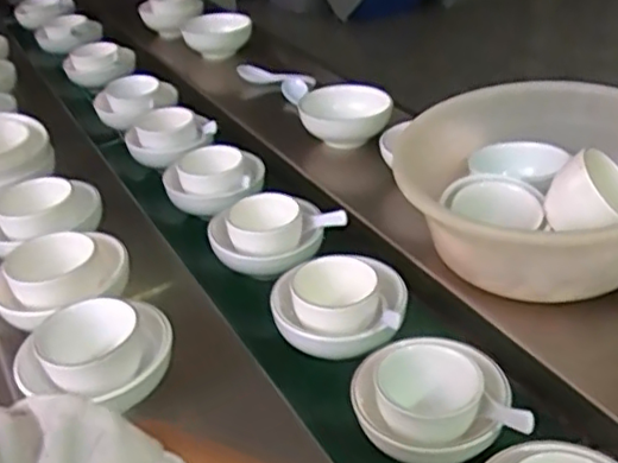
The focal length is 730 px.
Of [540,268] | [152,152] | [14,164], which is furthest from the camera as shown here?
[152,152]

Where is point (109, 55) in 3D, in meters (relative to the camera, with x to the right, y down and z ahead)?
(-0.341, -0.303, 1.268)

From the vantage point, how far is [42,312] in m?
0.605

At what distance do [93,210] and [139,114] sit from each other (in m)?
0.344

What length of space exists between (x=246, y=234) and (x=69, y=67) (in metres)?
0.696

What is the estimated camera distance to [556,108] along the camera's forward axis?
75.7cm

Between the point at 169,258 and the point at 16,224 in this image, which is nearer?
the point at 16,224

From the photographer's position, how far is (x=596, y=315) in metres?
0.625

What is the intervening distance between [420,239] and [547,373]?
27.7 centimetres

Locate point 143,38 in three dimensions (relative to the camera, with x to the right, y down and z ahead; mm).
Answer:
(-309, -360, 1377)

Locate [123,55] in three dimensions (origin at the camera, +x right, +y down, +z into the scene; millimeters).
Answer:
(-322, -306, 1279)

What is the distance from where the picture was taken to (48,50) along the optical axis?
57.23 inches

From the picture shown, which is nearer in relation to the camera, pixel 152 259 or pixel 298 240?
pixel 298 240

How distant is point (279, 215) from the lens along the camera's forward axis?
741 mm

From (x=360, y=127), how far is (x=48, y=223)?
0.404 metres

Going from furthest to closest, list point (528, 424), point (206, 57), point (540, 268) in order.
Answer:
1. point (206, 57)
2. point (540, 268)
3. point (528, 424)

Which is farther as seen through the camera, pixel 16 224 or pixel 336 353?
pixel 16 224

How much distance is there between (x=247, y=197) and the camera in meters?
0.788

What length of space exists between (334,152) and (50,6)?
100.5 centimetres

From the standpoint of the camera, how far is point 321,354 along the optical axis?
618 mm

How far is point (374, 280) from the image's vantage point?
648 millimetres

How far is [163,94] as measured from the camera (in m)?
1.077
